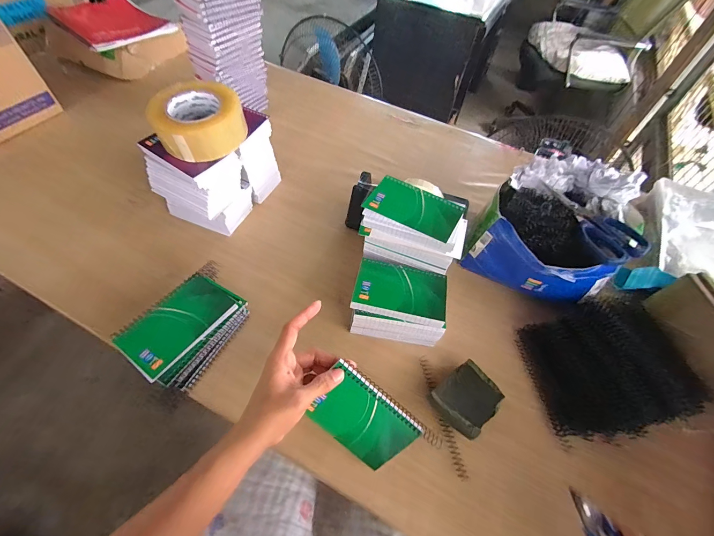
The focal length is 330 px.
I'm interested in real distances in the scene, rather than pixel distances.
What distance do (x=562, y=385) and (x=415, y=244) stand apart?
0.941 feet

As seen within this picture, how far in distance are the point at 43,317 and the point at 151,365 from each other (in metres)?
1.789

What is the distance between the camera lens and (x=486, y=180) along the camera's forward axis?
768mm

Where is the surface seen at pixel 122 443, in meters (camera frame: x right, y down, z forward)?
(-0.919, 0.688, 1.269)

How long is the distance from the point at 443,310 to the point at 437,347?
0.259 ft

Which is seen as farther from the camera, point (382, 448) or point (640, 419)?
point (640, 419)

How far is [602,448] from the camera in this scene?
431mm

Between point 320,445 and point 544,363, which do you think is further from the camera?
point 544,363

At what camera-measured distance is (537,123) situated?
225.0 centimetres

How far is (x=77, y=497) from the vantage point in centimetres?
117.8

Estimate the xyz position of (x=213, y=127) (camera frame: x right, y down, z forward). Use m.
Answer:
(-0.219, -0.214, 0.499)

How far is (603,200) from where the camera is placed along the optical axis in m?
0.522

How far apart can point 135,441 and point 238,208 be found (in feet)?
4.031

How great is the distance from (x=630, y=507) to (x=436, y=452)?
24.9 centimetres

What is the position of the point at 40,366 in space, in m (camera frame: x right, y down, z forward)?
(-1.528, 0.475, 1.563)

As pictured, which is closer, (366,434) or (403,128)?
(366,434)

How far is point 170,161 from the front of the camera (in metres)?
0.532

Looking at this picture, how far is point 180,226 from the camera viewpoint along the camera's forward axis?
62.6 centimetres

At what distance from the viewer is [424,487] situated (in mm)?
398

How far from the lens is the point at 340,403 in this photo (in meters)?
0.369

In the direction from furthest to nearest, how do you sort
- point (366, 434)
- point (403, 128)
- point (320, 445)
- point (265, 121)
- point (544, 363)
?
1. point (403, 128)
2. point (265, 121)
3. point (544, 363)
4. point (320, 445)
5. point (366, 434)

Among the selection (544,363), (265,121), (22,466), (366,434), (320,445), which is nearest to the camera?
(366,434)

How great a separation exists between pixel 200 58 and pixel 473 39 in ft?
6.062
